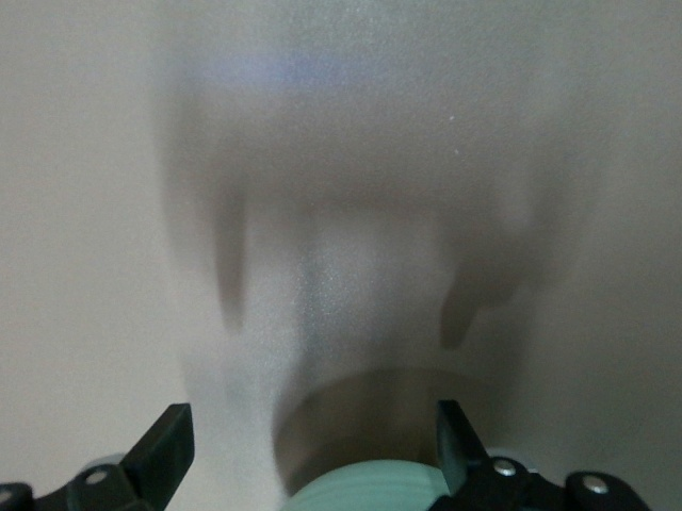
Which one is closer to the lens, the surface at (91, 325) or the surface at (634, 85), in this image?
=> surface at (634, 85)
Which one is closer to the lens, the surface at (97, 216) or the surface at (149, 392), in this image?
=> surface at (97, 216)
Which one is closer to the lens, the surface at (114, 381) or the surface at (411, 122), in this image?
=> surface at (411, 122)
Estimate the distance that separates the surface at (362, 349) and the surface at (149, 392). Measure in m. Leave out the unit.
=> 0.104
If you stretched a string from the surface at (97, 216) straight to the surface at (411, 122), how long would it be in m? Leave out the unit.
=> 0.126
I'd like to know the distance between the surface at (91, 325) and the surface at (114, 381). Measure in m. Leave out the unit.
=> 0.031
